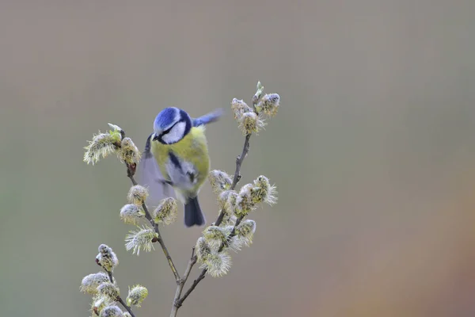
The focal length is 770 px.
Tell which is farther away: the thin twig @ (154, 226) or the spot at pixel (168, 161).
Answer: The spot at pixel (168, 161).
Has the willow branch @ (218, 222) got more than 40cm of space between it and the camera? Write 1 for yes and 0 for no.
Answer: 1
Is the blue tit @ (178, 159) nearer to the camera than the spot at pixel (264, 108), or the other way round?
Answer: The spot at pixel (264, 108).
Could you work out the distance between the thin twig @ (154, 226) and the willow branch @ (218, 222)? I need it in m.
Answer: ~0.049m.
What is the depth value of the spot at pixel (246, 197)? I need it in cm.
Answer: ~56.9cm.
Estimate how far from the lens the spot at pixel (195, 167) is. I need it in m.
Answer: ~0.782m.
